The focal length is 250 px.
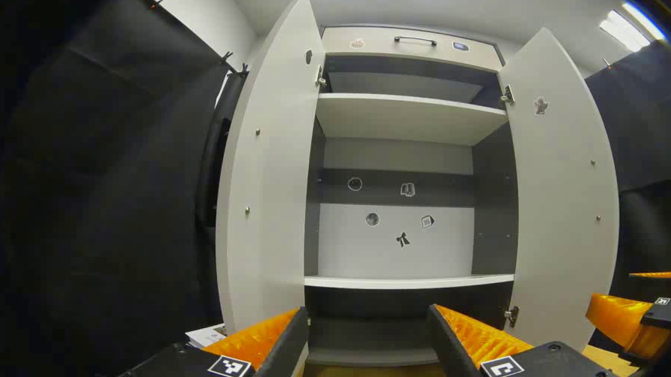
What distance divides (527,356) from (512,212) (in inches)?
20.16

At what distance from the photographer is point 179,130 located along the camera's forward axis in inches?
30.79

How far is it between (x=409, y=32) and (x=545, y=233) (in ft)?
2.184

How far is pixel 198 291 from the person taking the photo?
2.639 feet

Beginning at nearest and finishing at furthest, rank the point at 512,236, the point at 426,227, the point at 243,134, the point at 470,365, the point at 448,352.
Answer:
the point at 470,365
the point at 448,352
the point at 243,134
the point at 512,236
the point at 426,227

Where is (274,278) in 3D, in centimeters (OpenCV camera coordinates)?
(-9.2, 14.4, 31.6)

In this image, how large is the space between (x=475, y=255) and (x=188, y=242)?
103.3cm

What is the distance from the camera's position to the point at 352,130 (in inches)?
26.68

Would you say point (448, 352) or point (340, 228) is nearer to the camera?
point (448, 352)

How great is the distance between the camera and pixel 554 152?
0.969ft

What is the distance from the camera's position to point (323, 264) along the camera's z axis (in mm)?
685

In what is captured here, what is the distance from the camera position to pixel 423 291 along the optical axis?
1.976 feet

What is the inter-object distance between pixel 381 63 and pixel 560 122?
1.552 ft

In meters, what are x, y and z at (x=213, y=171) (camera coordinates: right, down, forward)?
(-0.521, -0.088, 0.922)

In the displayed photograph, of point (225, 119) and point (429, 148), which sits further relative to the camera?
point (225, 119)

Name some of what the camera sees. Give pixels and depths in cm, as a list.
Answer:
- open shoe cabinet (406, 281): 39.6 cm

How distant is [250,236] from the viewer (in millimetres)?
261

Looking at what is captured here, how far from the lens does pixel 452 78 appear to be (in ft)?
1.854
